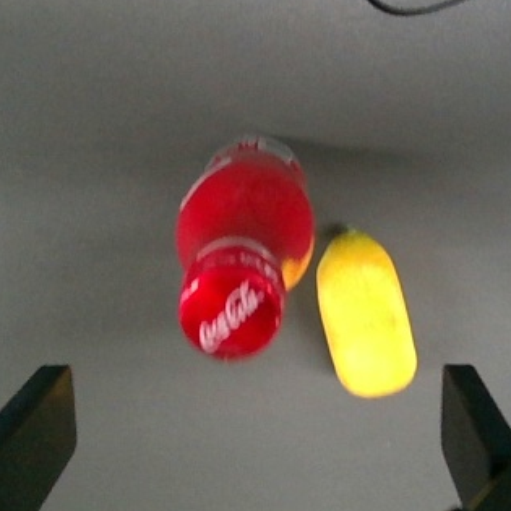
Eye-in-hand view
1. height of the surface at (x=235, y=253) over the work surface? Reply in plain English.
Its height is 14.6cm.
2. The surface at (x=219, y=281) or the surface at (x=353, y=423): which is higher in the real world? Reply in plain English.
The surface at (x=219, y=281) is higher.
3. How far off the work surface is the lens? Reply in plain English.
The camera is at 33.3cm.
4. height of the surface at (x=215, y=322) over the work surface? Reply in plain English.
It's 15.6cm up.
